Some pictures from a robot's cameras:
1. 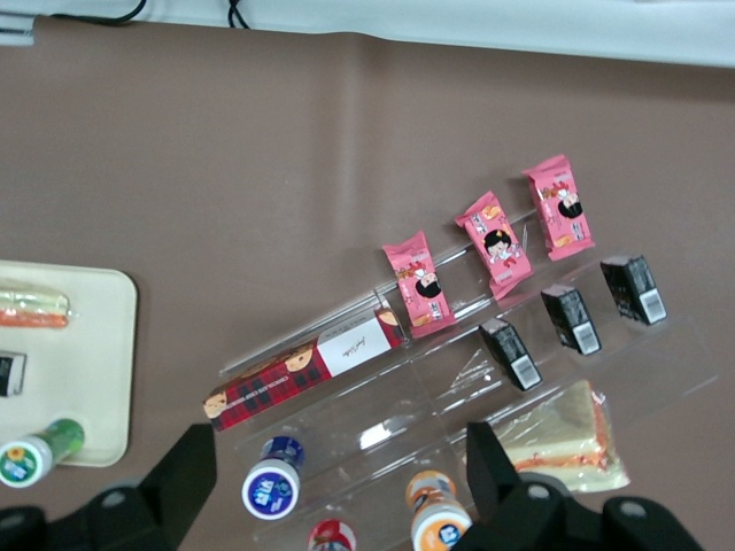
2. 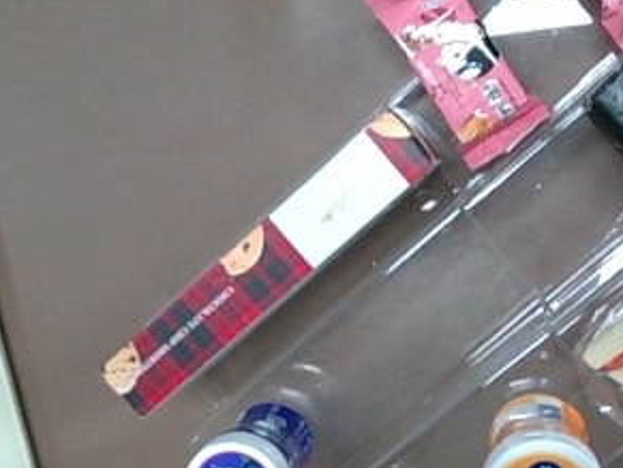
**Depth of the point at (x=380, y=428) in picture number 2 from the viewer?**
58.9 centimetres

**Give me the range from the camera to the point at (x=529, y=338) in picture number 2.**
55.5 centimetres

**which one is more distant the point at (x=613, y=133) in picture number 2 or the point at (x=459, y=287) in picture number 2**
the point at (x=459, y=287) in picture number 2

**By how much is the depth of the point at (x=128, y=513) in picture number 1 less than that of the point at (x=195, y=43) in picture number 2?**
51.3 centimetres

